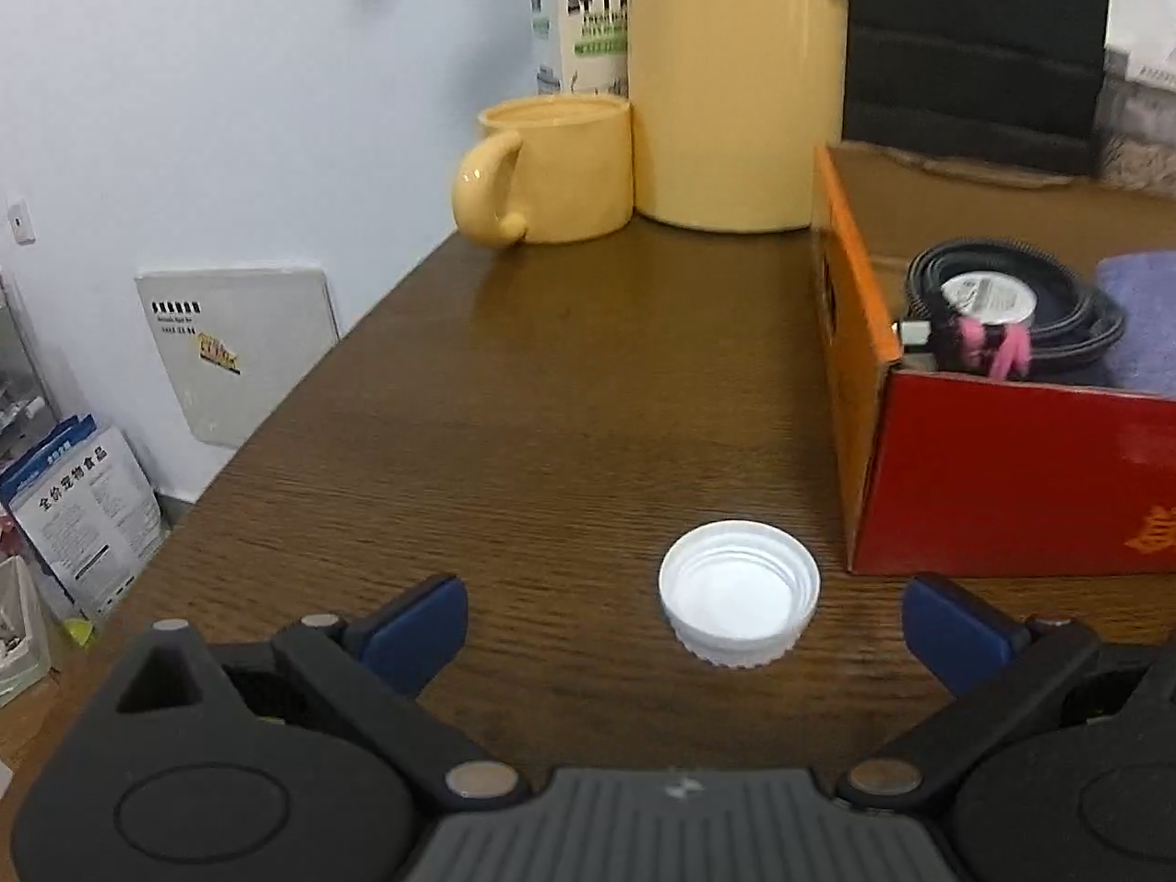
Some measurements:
How wide does the hand have to open to take the white cap at (738, 585)? (Unit: centimeters) Leave out the unit.

4.0

The yellow ceramic mug — depth? (Unit: centimeters) Leave out the unit.

38.0

Give me the range from the camera to the white cap at (738, 585). (Unit: centimeters) Leave out the unit.

17.3

